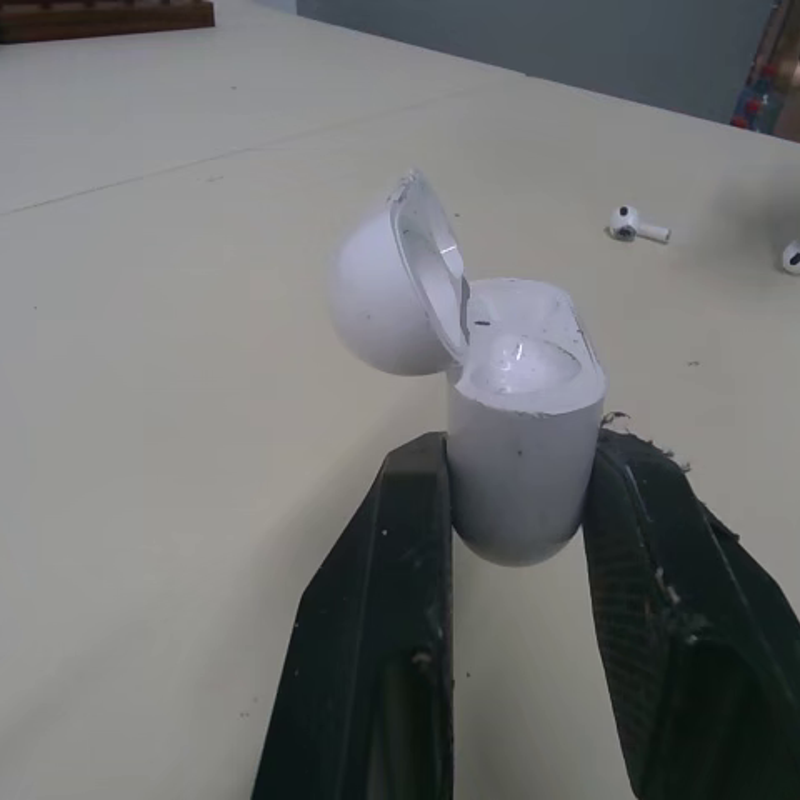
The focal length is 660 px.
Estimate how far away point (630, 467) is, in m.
0.079
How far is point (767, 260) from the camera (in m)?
0.324
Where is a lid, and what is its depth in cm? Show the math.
Pixel: (399, 284)
Edges: (399, 182), (399, 374)
Size in the image = 374 - 182 = 192 px
Real size ≈ 2.5 cm
Distance = focal length * real size / size in the image = 660 * 2.5 / 192 = 8.6 cm
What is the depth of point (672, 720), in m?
0.064
